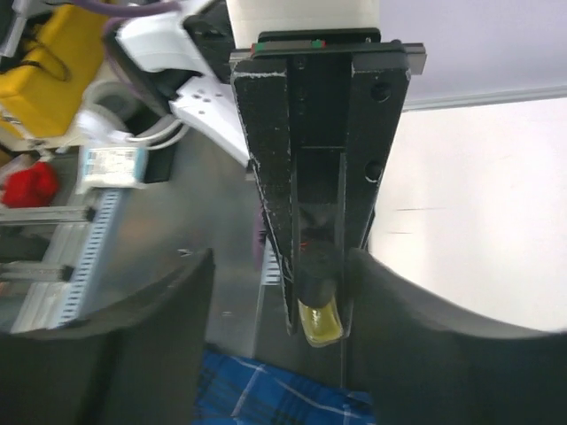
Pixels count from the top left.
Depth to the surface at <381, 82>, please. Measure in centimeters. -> 12.5 cm
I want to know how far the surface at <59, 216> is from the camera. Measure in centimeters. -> 70.5 cm
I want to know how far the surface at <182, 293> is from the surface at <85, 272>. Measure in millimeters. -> 642 mm
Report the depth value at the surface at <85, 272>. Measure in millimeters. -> 639 mm
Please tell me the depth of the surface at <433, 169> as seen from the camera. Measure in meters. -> 0.571 m
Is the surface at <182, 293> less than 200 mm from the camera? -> yep
